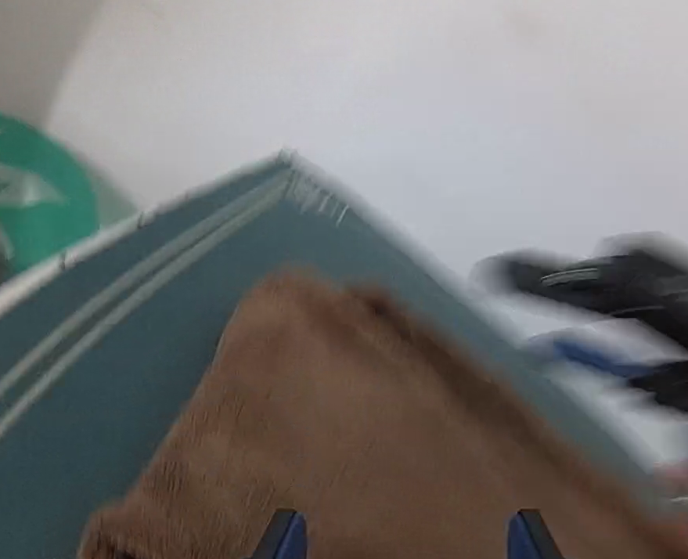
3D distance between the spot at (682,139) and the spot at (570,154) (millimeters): 145
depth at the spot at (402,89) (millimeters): 528
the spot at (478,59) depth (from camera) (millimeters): 496
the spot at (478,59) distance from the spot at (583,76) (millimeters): 119
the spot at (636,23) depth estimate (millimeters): 420
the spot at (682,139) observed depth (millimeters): 460
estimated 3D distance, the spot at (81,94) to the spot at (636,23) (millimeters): 697
